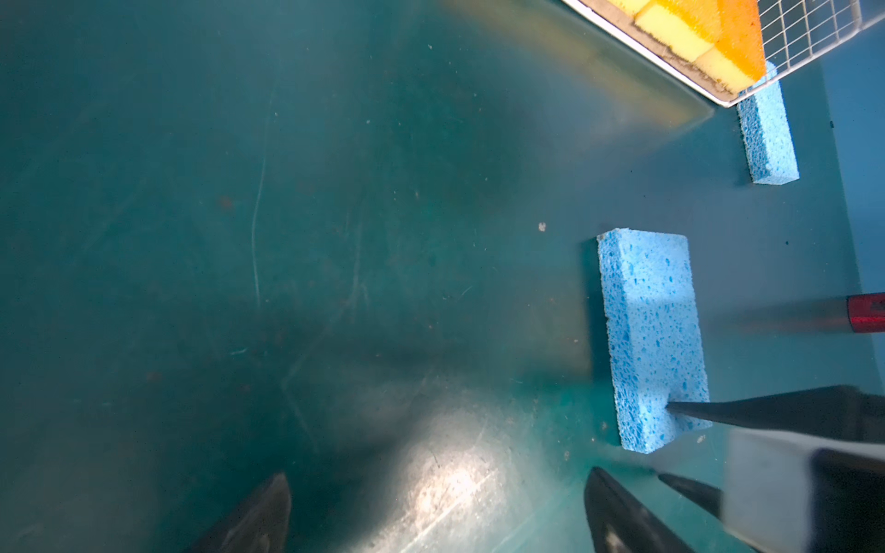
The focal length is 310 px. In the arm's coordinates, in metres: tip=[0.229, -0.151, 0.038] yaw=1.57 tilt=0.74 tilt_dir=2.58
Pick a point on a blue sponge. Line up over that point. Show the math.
Blue sponge: at (659, 373)
Spot straight below the gripper: (400, 455)
Offset right in the image ≈ 0.148 m
Offset up in the image ≈ 0.024 m
Image right, in the arm's axes = (cos(yaw), sin(yaw)) = (cos(1.57), sin(1.57)) = (0.001, 1.000)
Image up, in the arm's axes = (-sin(yaw), cos(yaw)) = (-1.000, 0.001)
Move = offset right * image right + offset up * image up = 0.148 * (0.001, 1.000) + 0.024 * (-1.000, 0.001) = (-0.024, 0.148) m
Target = tip + move = (0.229, -0.151) + (-0.024, 0.148) = (0.205, -0.003) m
Length of the move = sqrt((-0.024)^2 + 0.148^2) = 0.150 m
Lined up before moving (within 0.02 m)? 0.150 >= 0.02, so no
